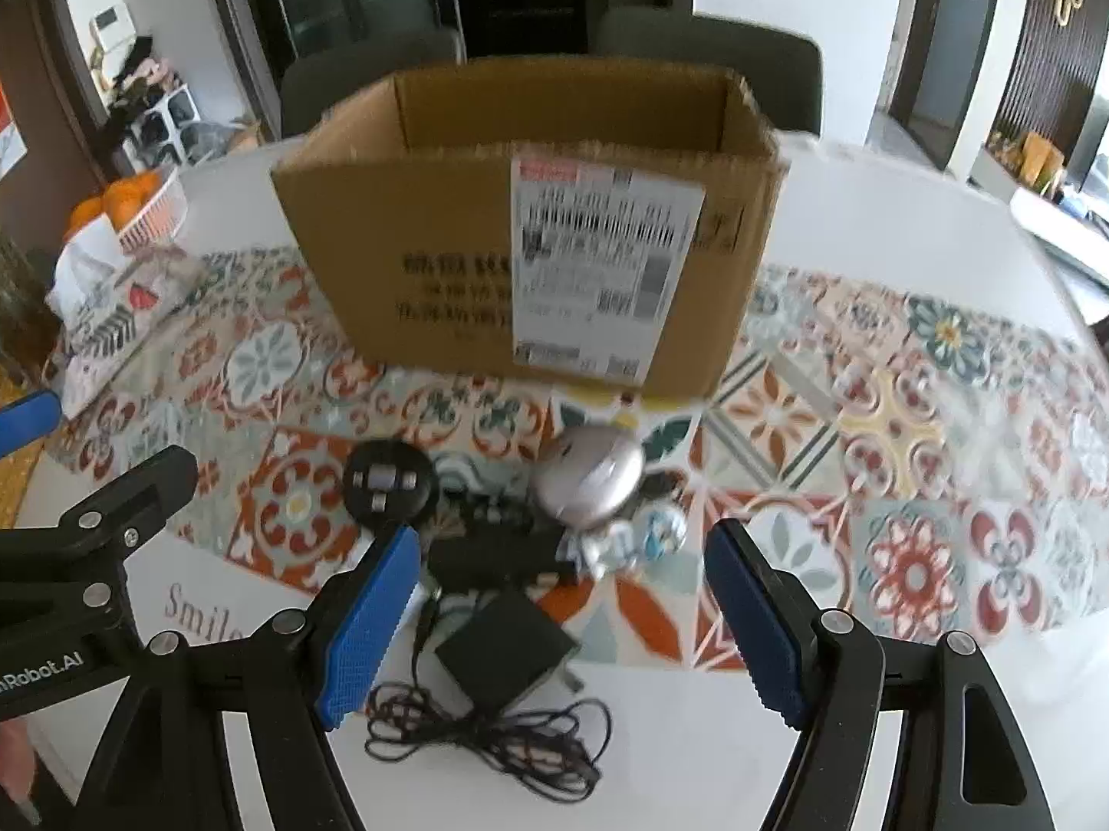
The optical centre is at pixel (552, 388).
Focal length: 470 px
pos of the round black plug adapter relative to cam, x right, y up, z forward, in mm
(-89, -43, 230)
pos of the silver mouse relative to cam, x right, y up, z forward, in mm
(14, -38, 224)
